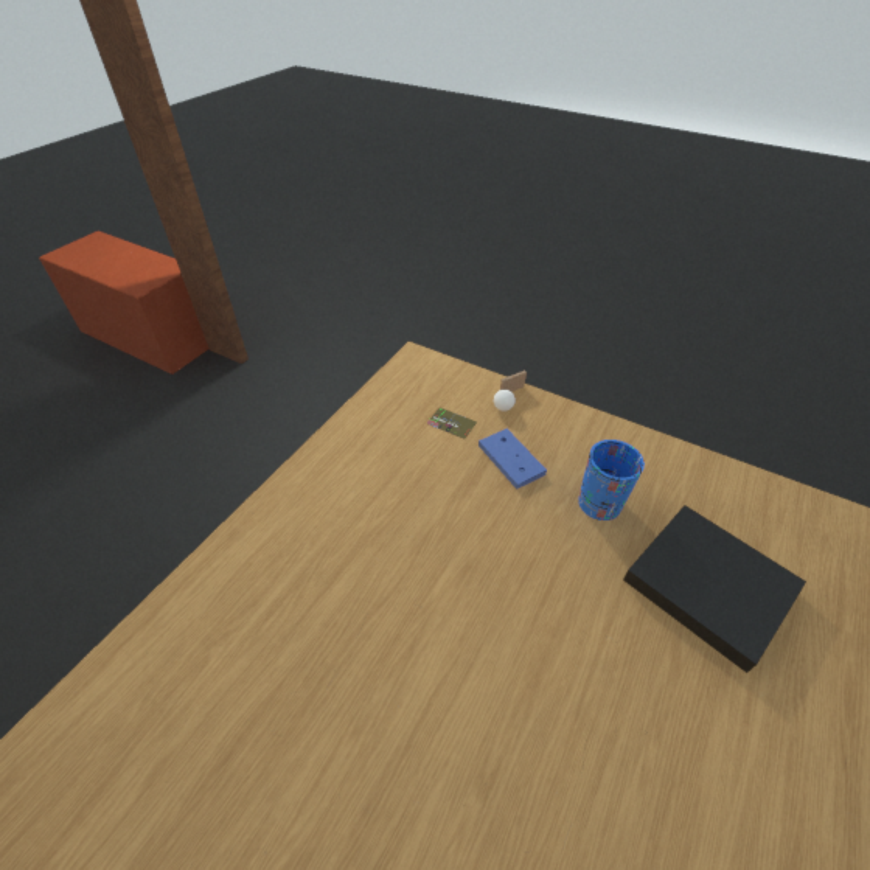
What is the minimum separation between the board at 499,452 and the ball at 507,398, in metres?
About 0.050 m.
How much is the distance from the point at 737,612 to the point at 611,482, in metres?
About 0.246 m.
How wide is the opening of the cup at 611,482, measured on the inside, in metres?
About 0.076 m.
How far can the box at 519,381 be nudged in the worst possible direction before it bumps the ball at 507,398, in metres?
About 0.016 m.
